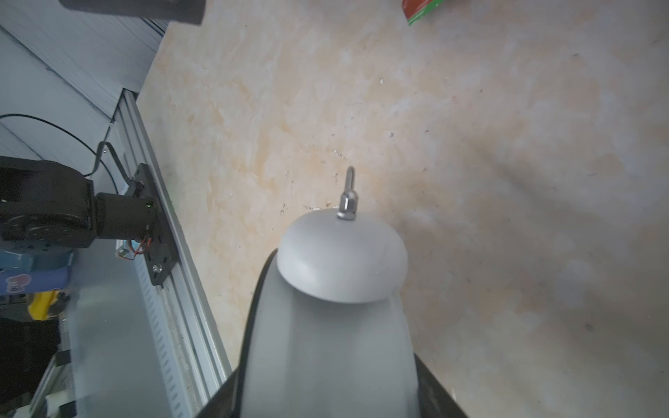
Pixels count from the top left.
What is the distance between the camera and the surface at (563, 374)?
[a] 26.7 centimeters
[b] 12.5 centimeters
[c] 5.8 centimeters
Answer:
[b] 12.5 centimeters
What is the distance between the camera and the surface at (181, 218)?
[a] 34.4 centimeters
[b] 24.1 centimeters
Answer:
[a] 34.4 centimeters
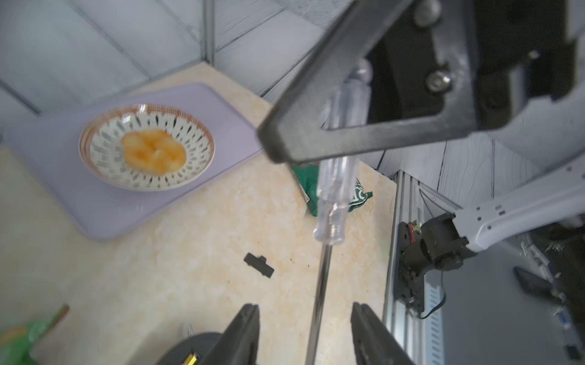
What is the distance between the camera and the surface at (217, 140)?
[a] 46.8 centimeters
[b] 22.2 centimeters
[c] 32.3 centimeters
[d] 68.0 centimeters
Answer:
[a] 46.8 centimeters
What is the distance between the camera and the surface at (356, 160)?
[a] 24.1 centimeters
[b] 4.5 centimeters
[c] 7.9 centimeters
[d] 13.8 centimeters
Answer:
[c] 7.9 centimeters
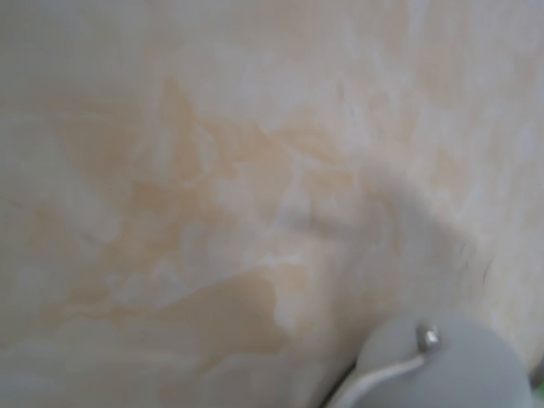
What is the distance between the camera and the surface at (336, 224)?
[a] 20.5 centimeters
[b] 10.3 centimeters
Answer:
[b] 10.3 centimeters
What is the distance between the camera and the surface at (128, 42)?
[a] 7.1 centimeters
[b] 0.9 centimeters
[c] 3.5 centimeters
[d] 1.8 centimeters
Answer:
[a] 7.1 centimeters
